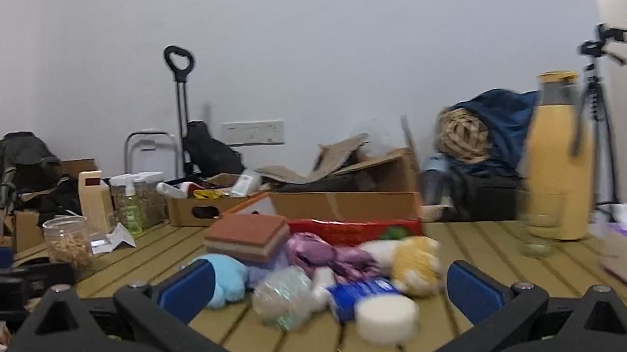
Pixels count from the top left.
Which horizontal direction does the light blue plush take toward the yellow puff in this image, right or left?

right

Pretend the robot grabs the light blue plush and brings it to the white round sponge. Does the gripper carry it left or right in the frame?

right

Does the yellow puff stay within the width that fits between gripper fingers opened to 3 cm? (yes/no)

No.

